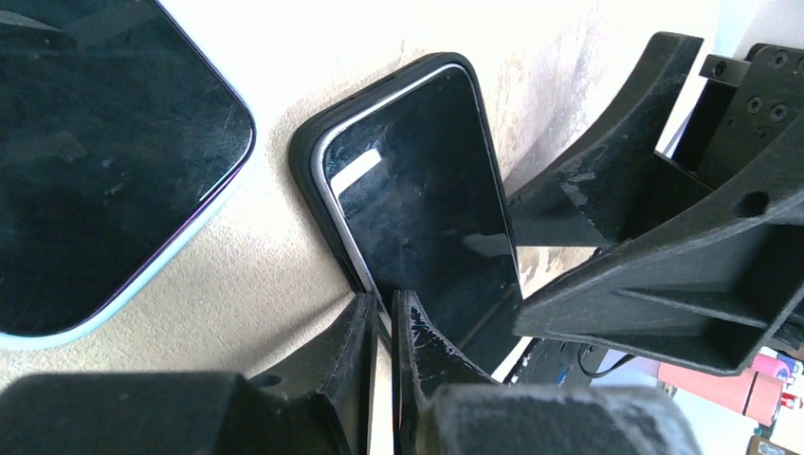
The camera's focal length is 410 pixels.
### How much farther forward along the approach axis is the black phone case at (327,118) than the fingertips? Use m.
~0.023 m

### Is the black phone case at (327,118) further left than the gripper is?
yes

